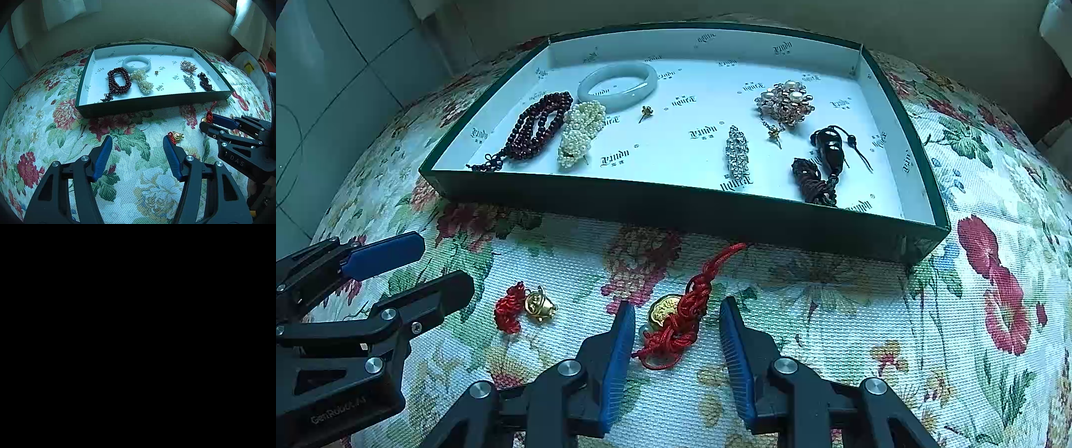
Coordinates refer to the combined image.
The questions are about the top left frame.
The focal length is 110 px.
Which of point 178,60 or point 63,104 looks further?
point 178,60

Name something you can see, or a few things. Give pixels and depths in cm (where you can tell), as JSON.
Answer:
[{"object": "gold coin", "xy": [208, 115], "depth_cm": 15.8}, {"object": "jade bangle", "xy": [136, 63]}, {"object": "tiny stud", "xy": [156, 72], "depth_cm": 22.9}, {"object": "green-walled box tray", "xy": [152, 103], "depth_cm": 15.9}, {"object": "small red-corded gold charm", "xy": [175, 136], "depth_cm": 14.6}, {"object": "white bag", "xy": [250, 68]}]

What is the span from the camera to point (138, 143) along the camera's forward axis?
5.70 inches

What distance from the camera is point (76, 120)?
15.9cm

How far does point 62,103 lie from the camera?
0.178m

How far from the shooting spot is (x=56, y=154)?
0.123 metres

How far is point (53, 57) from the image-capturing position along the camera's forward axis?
13.49 inches

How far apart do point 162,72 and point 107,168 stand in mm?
225

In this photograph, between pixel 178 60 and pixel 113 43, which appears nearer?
pixel 178 60

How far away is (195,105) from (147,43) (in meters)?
0.220

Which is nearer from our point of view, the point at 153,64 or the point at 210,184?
the point at 210,184

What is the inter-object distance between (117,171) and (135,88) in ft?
0.487

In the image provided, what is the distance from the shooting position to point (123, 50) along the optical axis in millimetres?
268

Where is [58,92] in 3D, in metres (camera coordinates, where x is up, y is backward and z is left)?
(0.045, -0.196, 0.188)

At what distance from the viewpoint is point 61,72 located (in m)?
0.238

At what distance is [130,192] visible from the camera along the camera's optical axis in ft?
0.349

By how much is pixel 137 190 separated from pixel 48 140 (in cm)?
16.7

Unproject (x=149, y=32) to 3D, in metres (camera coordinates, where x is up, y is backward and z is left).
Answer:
(0.393, -0.423, -0.060)
